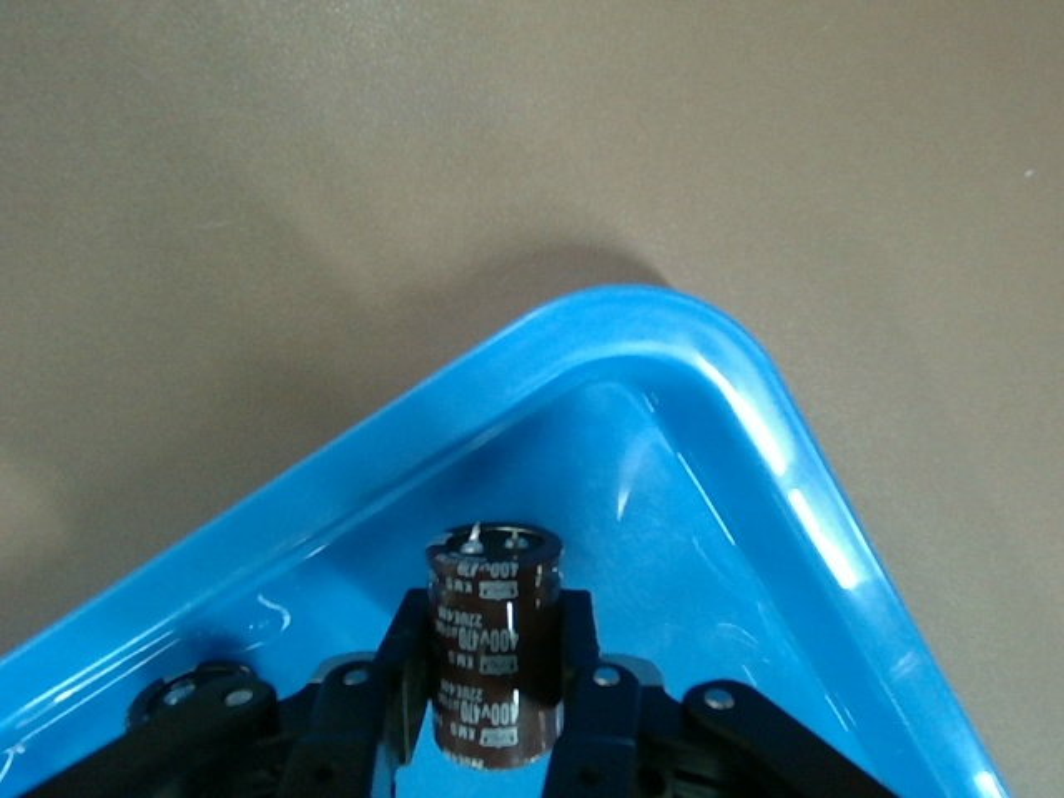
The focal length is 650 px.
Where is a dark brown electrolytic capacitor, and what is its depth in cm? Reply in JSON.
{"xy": [496, 639], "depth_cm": 12.7}
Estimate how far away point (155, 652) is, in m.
0.167
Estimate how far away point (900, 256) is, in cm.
15.4
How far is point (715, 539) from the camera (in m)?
0.169
